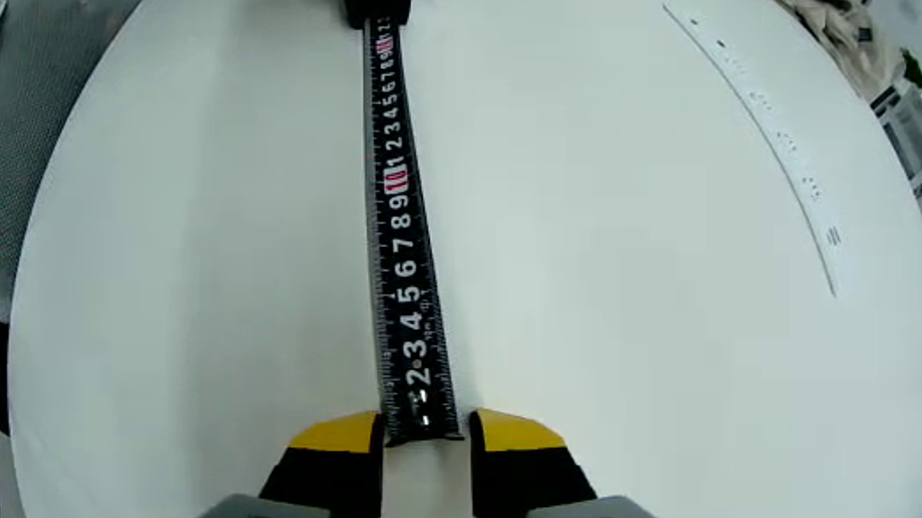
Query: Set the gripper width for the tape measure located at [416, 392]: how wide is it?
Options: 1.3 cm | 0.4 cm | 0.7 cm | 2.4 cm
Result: 2.4 cm
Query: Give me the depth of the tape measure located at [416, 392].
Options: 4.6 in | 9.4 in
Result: 4.6 in
